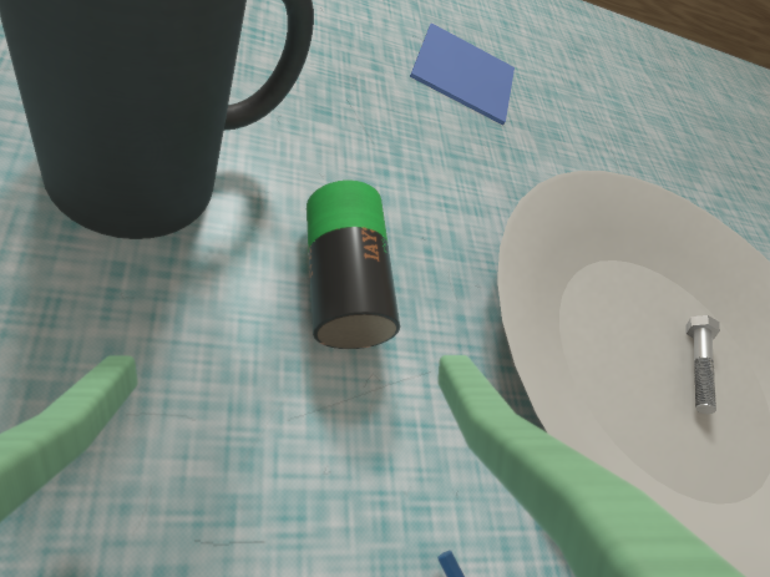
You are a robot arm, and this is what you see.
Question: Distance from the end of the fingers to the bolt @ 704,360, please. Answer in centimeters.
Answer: 23.2 centimeters

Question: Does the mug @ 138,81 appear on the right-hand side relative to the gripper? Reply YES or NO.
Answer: NO

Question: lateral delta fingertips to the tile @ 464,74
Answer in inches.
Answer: 4.0 inches right

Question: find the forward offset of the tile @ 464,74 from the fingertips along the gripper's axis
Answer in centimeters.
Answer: 23.7 centimeters

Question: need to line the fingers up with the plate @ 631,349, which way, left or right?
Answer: right

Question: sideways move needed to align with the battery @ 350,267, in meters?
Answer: 0.019 meters right

